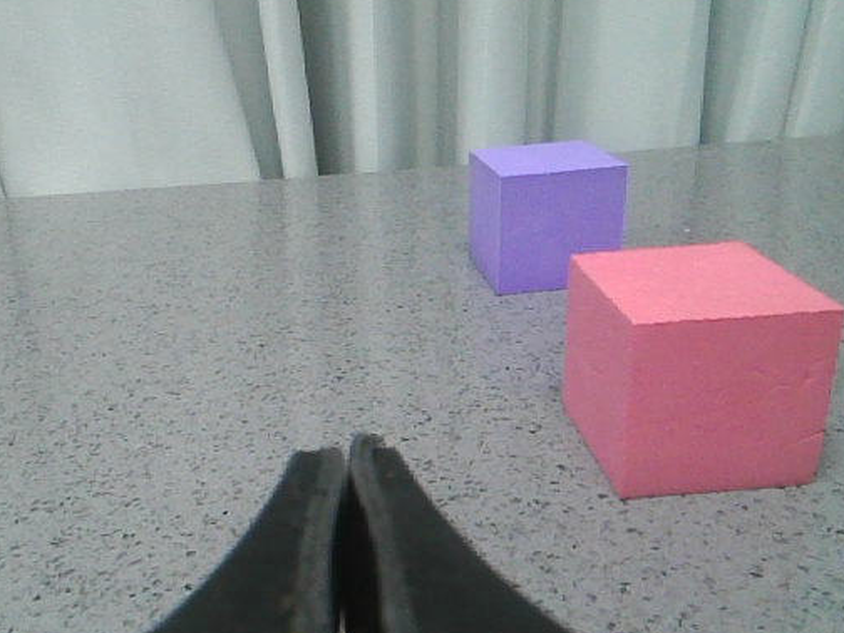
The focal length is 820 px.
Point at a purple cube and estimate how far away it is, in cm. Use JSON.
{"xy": [546, 211], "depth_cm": 38.7}
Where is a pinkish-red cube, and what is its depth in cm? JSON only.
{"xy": [697, 367], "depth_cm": 23.4}
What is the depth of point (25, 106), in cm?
61.2
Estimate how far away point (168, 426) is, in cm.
30.7
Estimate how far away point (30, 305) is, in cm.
42.8
